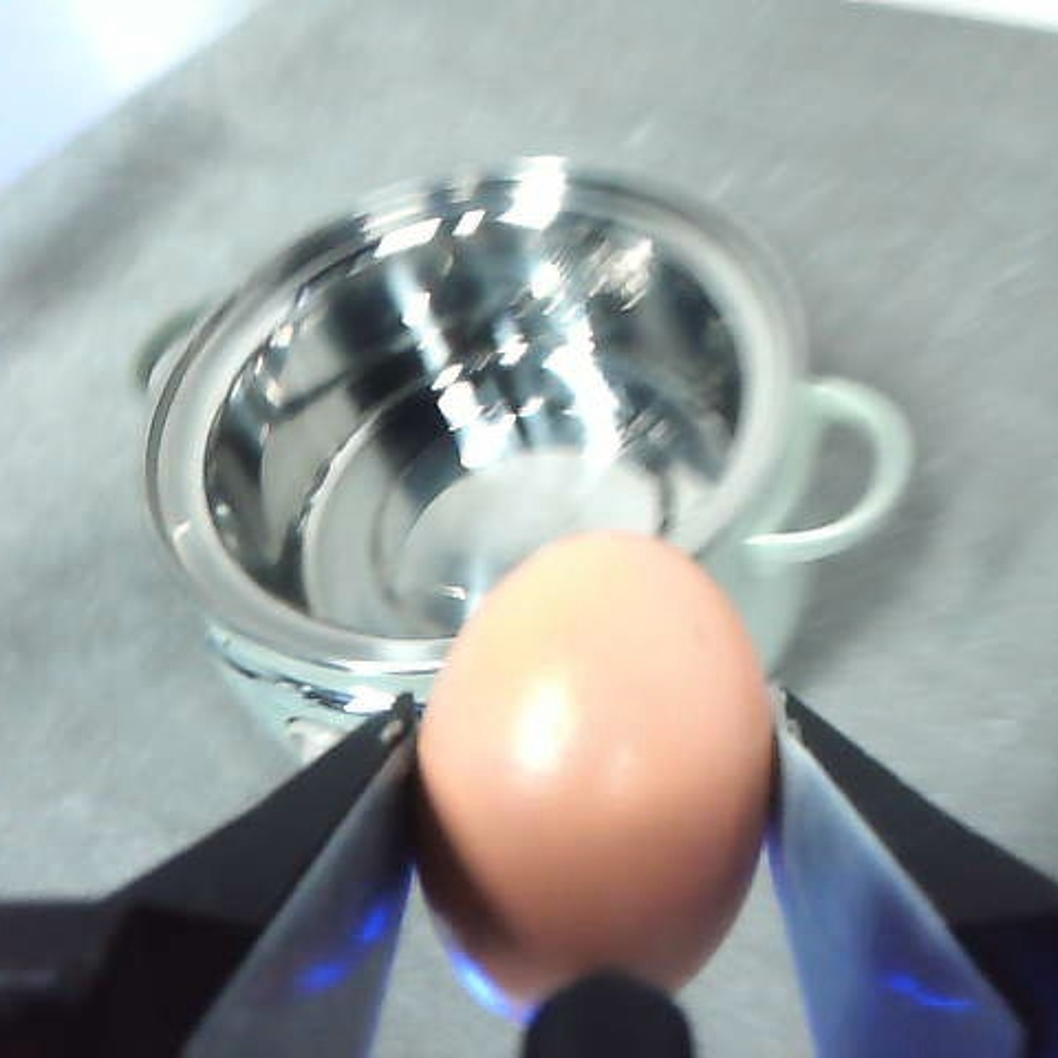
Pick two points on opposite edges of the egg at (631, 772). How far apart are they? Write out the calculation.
Physical size ≈ 4.0 cm
Endpoints: (419, 772), (772, 772)
Size in pixels = 772 - 419 = 353 px
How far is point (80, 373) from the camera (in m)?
0.599
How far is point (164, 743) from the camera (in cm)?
44.3
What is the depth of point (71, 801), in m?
0.433
